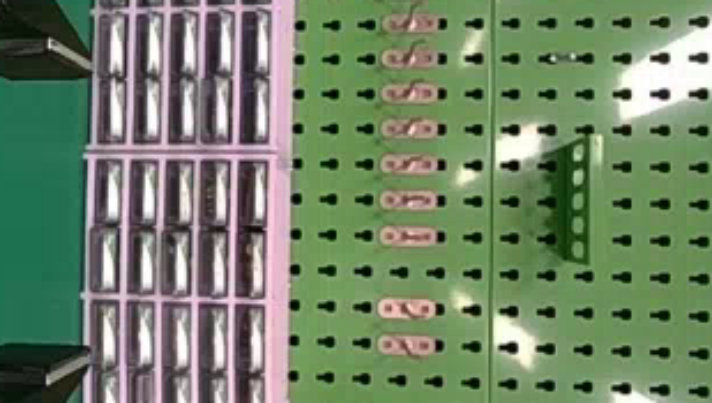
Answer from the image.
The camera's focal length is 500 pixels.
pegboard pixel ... (673, 309)
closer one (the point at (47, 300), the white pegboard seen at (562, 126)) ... not in frame
